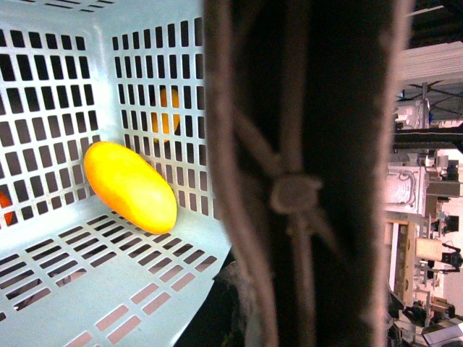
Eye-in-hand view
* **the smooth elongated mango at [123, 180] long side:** 11.9 centimeters.
